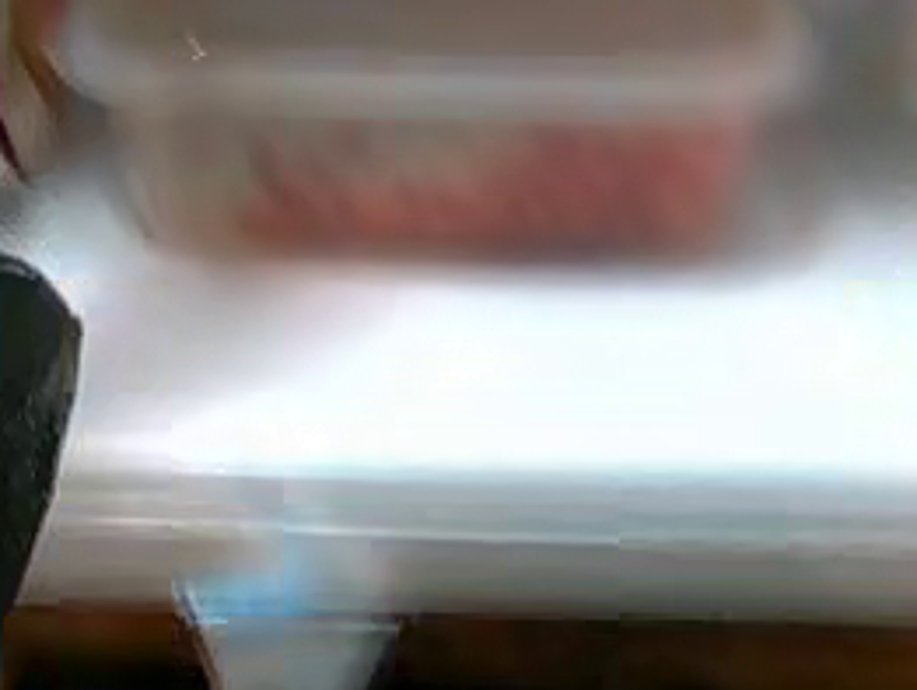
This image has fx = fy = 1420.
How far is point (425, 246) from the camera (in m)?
0.365
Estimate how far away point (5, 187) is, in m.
0.370
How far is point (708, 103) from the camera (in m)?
0.344
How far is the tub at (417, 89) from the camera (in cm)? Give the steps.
Actual size ≈ 17.5 cm
Edges: (78, 89), (792, 89)
Size in the image = 792 − 78 = 714 px
Depth = focal length × actual size / size in the image = 1420 × 17.5 / 714 = 34.8 cm
